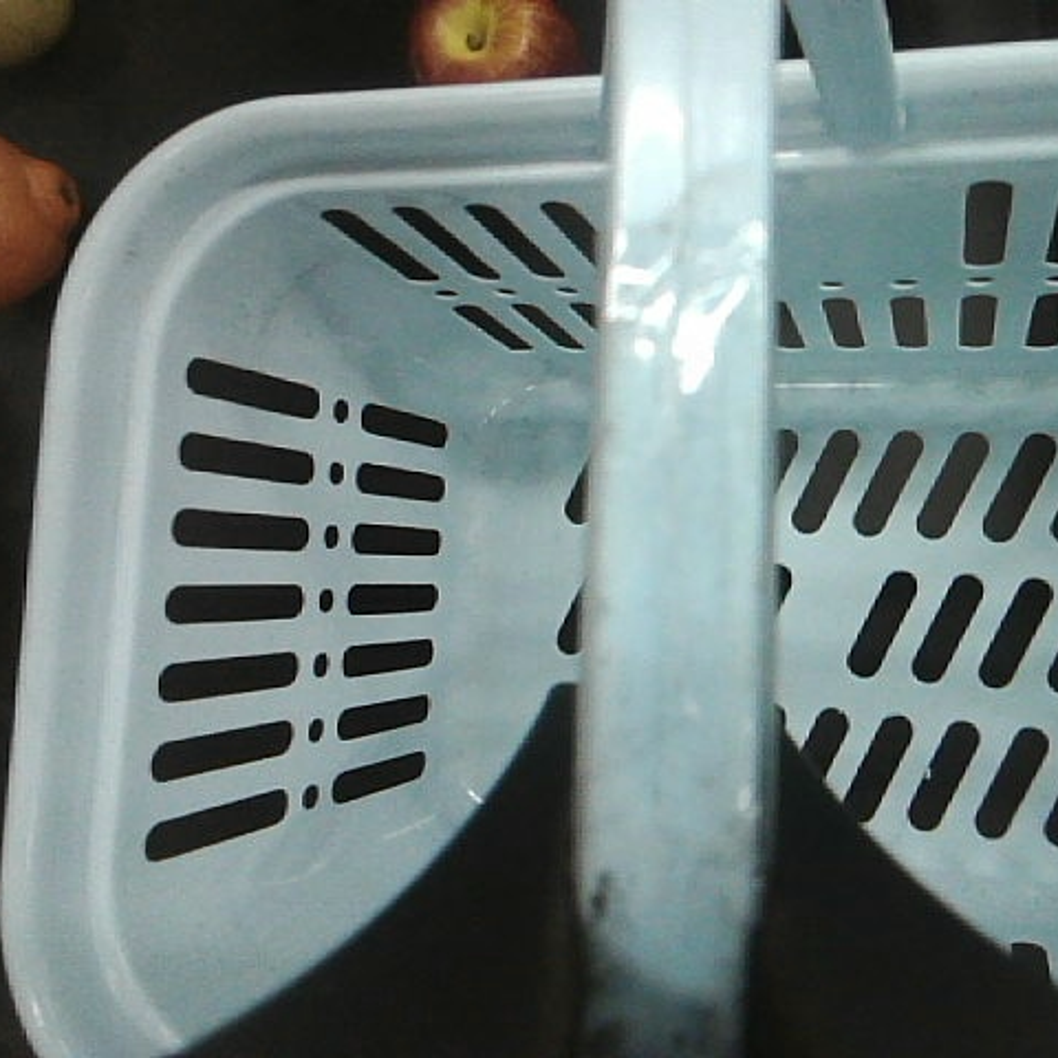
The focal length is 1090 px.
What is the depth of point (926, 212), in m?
0.213
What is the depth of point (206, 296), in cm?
23.7
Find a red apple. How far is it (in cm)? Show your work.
Position in the image: (466, 42)
Opposite edges: (411, 41), (576, 41)
Span in the image = 576 − 411 = 165 px
True span ≈ 7.1 cm
Distance = focal length × true span ÷ span in the image = 1090 × 7.1 ÷ 165 = 46.9 cm
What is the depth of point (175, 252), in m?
0.229
